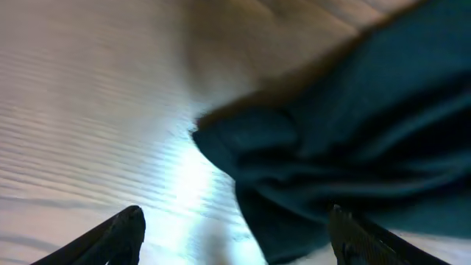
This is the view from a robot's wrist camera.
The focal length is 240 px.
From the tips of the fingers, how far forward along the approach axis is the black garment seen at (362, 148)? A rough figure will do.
0.11 metres along the approach axis.
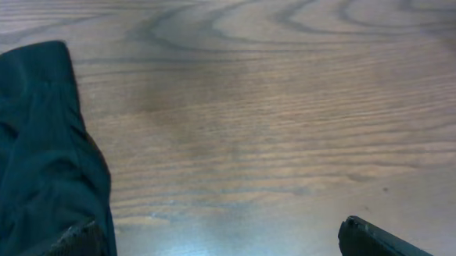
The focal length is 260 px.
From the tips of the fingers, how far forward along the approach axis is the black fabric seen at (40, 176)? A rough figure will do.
0.16 metres along the approach axis.
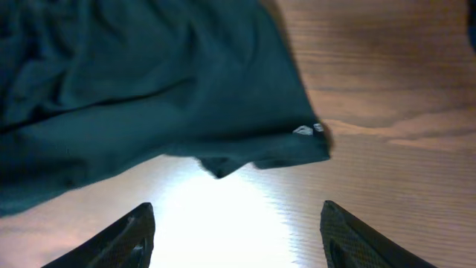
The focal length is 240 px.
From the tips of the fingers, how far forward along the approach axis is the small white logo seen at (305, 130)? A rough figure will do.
0.16 metres along the approach axis.
